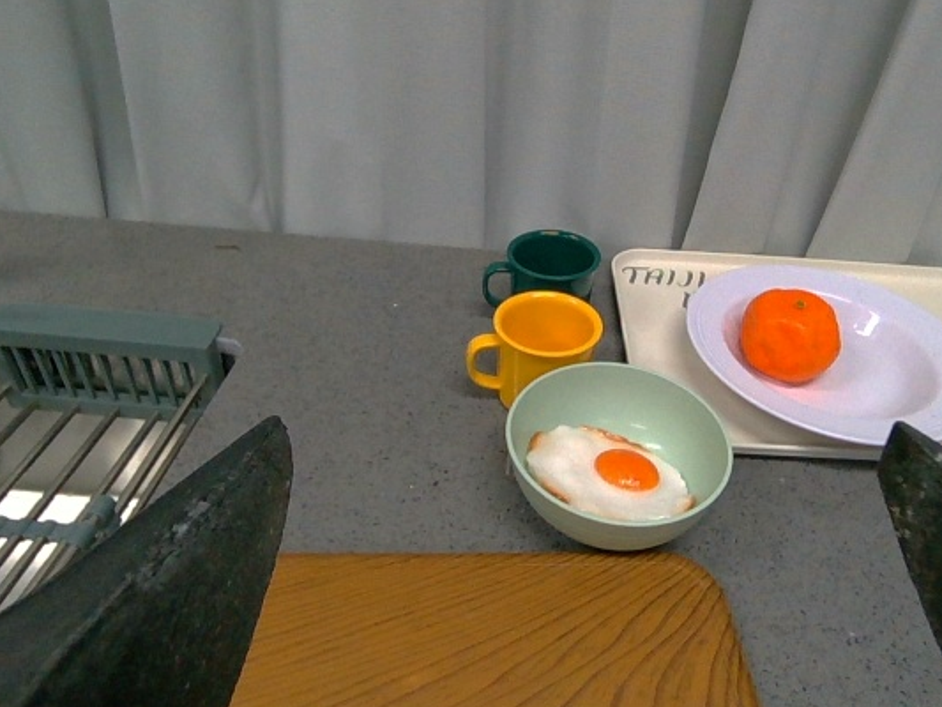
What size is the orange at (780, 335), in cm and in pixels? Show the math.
Actual size ~ 7.2 cm
Opposite edges: (741, 335), (840, 335)
Apparent size = 840 - 741 = 99 px
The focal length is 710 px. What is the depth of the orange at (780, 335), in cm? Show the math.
Distance = focal length * actual size / apparent size = 710 * 7.2 / 99 = 51.6 cm
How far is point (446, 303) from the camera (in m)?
0.64
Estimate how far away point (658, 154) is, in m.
0.65
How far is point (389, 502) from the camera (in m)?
0.44
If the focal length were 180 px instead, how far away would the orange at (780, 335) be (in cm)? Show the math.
Distance = focal length * actual size / apparent size = 180 * 7.2 / 99 = 13.1 cm
